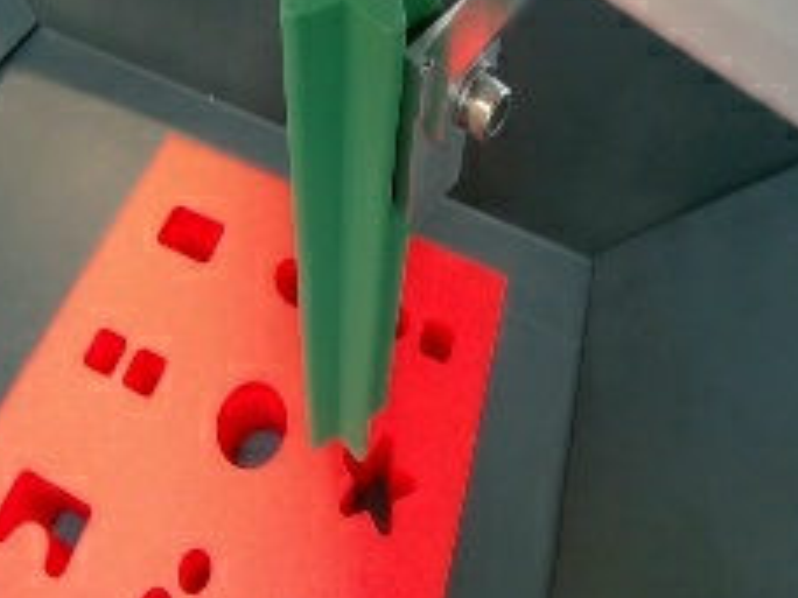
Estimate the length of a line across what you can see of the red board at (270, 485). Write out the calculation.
Real size ≈ 22.8 cm
Endpoints: (23, 379), (451, 563)
Size in pixels = sqrt((451 - 23)^2 + (563 - 379)^2) = 466 px
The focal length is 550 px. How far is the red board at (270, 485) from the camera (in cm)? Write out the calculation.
Depth = focal length * real size / size in pixels = 550 * 22.8 / 466 = 26.9 cm
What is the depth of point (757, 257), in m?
0.30
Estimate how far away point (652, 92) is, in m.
0.33
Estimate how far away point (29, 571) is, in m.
0.24
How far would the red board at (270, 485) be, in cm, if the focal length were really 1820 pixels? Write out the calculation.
Depth = focal length * real size / size in pixels = 1820 * 22.8 / 466 = 89.0 cm
